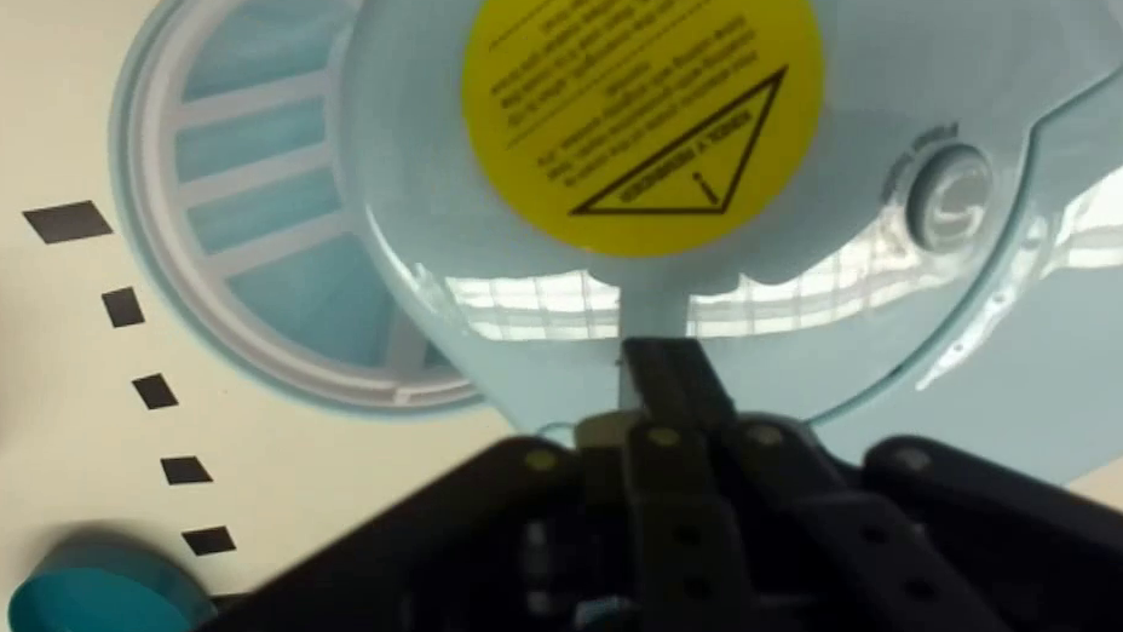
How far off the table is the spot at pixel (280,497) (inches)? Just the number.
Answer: 0.0
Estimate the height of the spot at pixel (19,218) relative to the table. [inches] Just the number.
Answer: 0.0
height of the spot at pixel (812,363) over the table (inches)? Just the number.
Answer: 7.9
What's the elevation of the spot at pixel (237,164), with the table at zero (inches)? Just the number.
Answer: 6.6
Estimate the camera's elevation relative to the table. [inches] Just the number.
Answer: 14.4
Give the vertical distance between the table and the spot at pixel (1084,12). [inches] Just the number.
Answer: 7.9
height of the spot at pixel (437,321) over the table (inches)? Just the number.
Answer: 7.7
